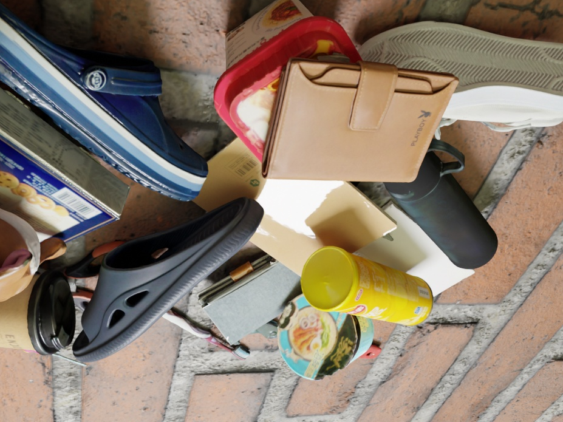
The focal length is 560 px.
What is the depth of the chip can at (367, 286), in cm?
68.3
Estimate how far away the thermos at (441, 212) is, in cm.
63.6
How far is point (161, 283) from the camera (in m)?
0.561
